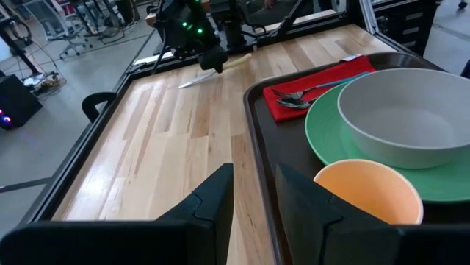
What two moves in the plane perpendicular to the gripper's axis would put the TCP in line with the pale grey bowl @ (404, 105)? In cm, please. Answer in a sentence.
Aligning the claw with the pale grey bowl @ (404, 105) in gripper coordinates takes 25 cm to the right and 3 cm down.
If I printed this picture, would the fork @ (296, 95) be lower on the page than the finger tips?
No.
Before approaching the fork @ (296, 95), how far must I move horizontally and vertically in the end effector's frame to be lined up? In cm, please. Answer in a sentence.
To line the gripper up with the fork @ (296, 95) in its own frame, it should move 11 cm to the right and 4 cm down.
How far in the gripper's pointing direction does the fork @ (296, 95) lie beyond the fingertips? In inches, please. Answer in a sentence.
The approach depth from the fingertips to the fork @ (296, 95) is about 15 in.
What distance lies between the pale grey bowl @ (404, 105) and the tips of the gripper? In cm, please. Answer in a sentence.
Measured from the fingertips, the pale grey bowl @ (404, 105) is 37 cm away.
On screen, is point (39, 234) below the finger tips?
Yes.
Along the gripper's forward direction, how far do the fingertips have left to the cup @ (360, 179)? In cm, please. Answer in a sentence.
In the pointing direction, the distance still to close between the jaws and the cup @ (360, 179) is 12 cm.
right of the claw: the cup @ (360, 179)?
Yes.
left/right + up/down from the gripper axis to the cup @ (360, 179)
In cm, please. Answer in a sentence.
To center the cup @ (360, 179) on the tool axis, the gripper moves 12 cm to the right and 7 cm down.
